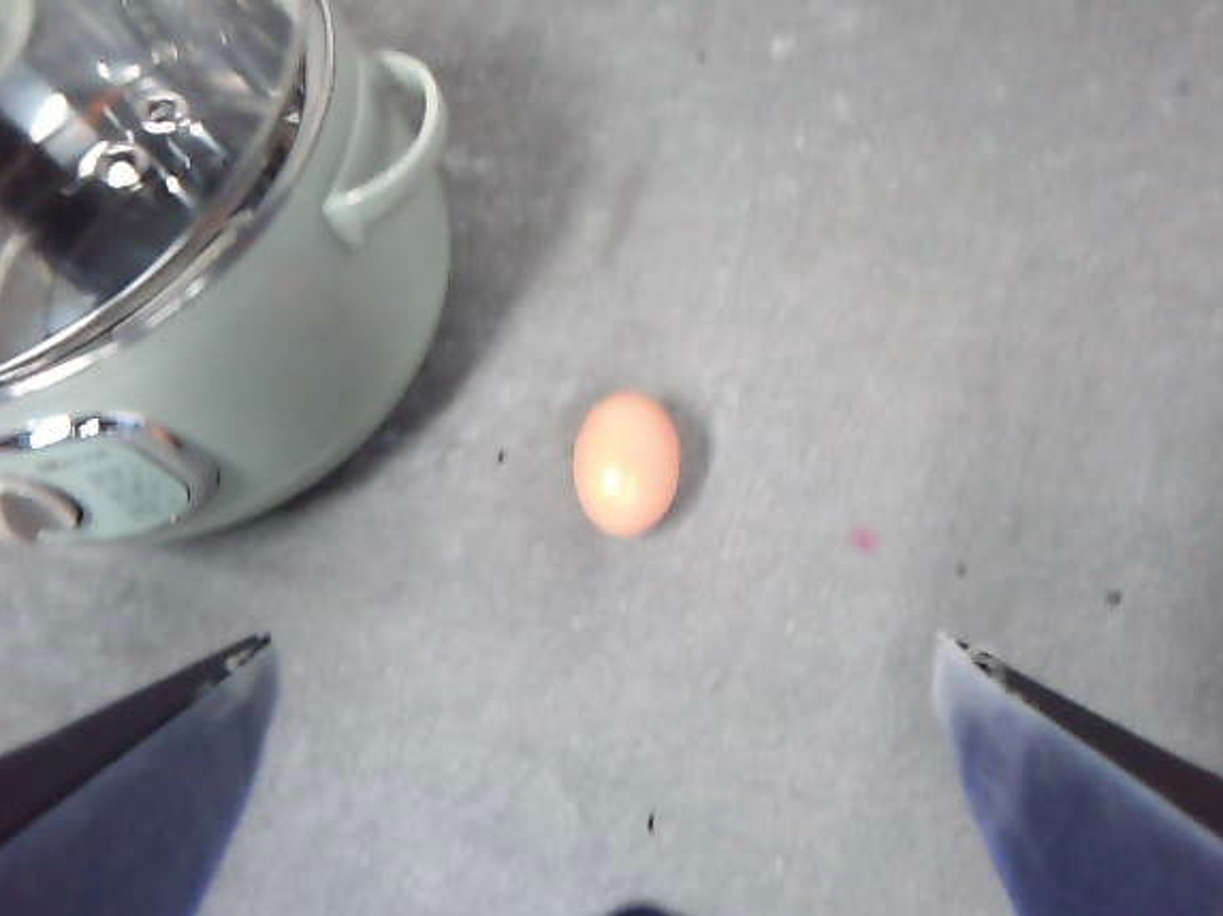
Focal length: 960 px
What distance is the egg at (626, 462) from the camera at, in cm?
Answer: 36.8cm.
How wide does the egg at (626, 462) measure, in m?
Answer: 0.043m.
